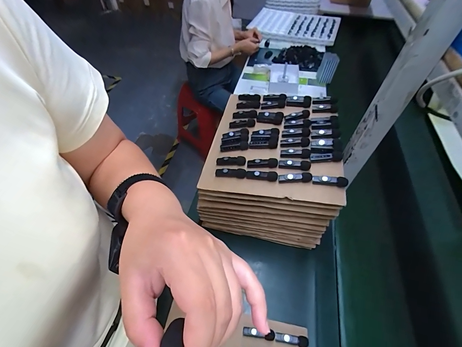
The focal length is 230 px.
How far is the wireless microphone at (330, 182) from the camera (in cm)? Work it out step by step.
Opposite edges: (312, 180), (348, 182)
Physical size across the line of sight ≈ 7.0 cm
Apparent size = sqrt((348 - 312)^2 + (182 - 180)^2) = 36 px
Depth = focal length * physical size / apparent size = 230 * 7.0 / 36 = 44.7 cm
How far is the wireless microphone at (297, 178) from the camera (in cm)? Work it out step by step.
Opposite edges: (278, 177), (312, 177)
Physical size across the line of sight ≈ 6.8 cm
Apparent size = 312 - 278 = 34 px
Depth = focal length * physical size / apparent size = 230 * 6.8 / 34 = 46.0 cm
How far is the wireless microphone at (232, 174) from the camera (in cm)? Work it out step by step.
Opposite edges: (215, 173), (246, 173)
Physical size across the line of sight ≈ 6.7 cm
Apparent size = 246 - 215 = 31 px
Depth = focal length * physical size / apparent size = 230 * 6.7 / 31 = 49.7 cm
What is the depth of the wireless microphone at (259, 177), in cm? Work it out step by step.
Opposite edges: (246, 175), (277, 177)
Physical size across the line of sight ≈ 6.6 cm
Apparent size = sqrt((277 - 246)^2 + (177 - 175)^2) = 31 px
Depth = focal length * physical size / apparent size = 230 * 6.6 / 31 = 49.0 cm
